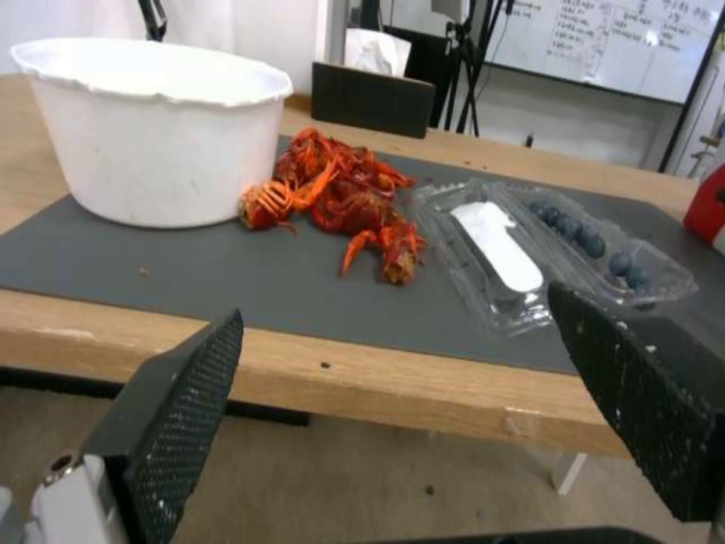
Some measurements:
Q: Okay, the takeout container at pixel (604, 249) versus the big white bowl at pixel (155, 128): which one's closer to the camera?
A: The big white bowl is the nearer one.
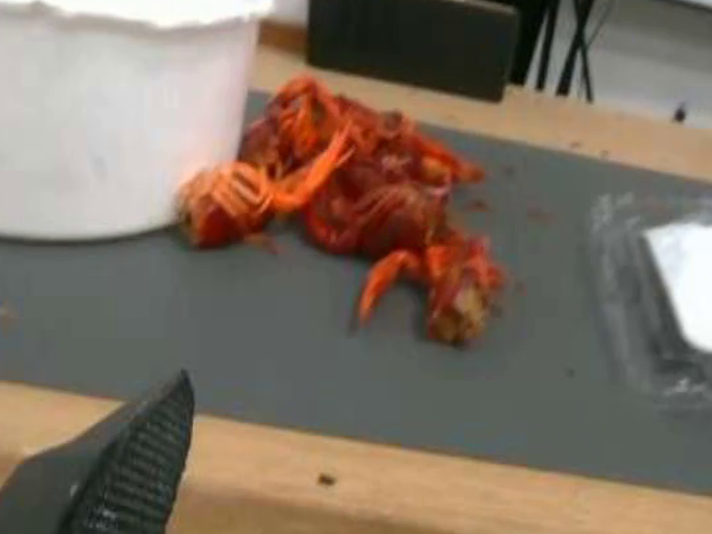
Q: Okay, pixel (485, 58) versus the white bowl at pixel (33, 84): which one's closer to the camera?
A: The white bowl at pixel (33, 84) is the nearer one.
